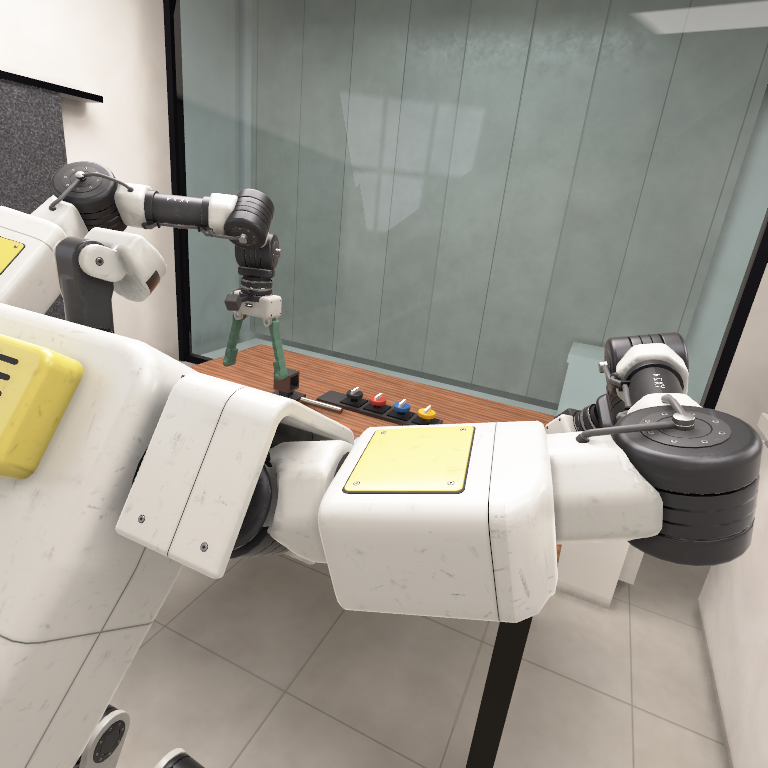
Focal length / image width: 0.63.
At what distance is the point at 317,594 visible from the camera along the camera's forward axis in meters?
1.916

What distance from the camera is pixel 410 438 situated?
43.9cm

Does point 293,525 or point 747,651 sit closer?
point 293,525

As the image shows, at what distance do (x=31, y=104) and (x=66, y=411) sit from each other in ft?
6.644

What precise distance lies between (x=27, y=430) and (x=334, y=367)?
1.452 metres

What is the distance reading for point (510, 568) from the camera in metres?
0.338

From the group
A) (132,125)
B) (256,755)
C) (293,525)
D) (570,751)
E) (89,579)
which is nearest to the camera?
(293,525)

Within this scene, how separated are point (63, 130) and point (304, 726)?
2328 mm

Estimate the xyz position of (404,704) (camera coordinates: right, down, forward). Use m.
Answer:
(0.064, 0.993, 1.530)

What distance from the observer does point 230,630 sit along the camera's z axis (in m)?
1.720

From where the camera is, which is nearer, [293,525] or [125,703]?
[293,525]

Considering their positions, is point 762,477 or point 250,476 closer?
point 250,476

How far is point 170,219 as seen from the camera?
0.894 meters

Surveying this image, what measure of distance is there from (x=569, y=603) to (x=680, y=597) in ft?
1.706

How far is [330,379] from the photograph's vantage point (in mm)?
1754

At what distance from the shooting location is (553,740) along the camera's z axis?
1471 mm

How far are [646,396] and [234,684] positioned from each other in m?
1.574

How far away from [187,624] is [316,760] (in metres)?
0.654

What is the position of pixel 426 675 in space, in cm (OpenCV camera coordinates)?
(14.0, 96.3, 163.2)

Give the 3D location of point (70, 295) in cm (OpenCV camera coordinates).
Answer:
(-36.1, -10.2, 56.8)

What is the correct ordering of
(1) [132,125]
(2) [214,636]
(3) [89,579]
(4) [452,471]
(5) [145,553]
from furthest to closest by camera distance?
(1) [132,125] → (2) [214,636] → (5) [145,553] → (3) [89,579] → (4) [452,471]

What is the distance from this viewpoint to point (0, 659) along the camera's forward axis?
40.5 cm

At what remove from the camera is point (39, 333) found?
0.513 metres
